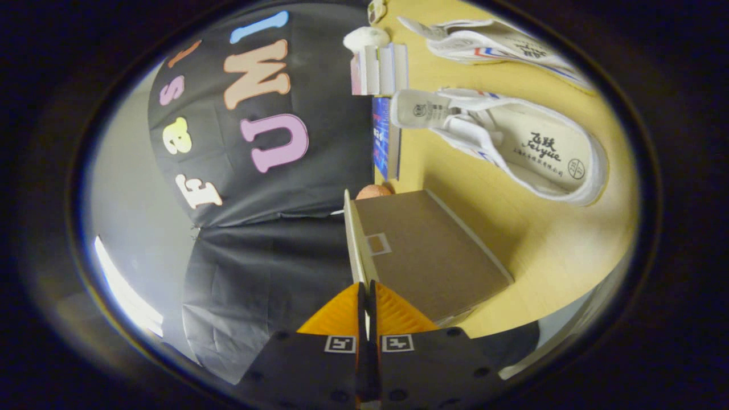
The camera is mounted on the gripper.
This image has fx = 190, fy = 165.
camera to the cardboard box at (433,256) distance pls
About 8.2 in.

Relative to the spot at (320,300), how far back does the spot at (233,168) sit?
About 5.0 in.

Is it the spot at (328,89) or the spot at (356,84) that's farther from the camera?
The spot at (328,89).

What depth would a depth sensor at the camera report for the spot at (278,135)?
About 29.2 in.

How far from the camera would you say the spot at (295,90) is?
About 23.7 in.

